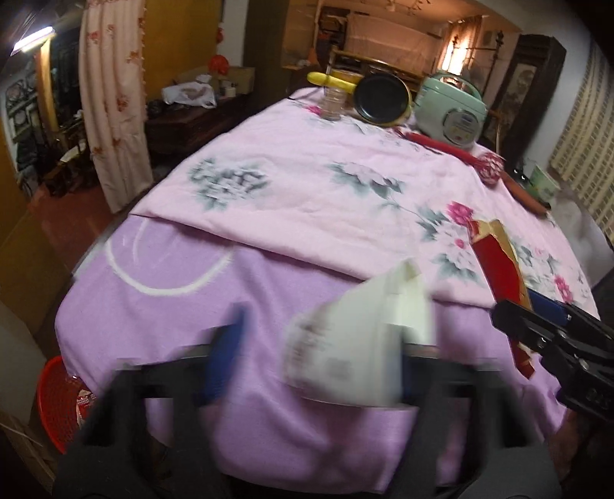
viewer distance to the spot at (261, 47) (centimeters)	165.3
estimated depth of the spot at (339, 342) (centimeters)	9.1
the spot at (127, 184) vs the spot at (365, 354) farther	spot at (127, 184)
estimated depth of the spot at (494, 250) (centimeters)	10.7
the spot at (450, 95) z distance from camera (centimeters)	43.5
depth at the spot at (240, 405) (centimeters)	11.9
